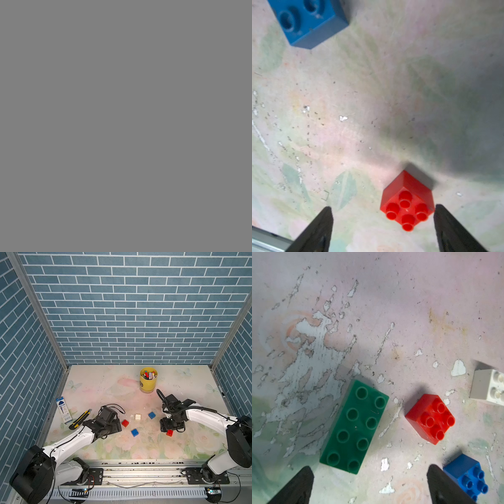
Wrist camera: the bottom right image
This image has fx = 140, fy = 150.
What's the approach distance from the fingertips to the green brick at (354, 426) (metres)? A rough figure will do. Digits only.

0.02

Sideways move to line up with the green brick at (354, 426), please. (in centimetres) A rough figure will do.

1 left

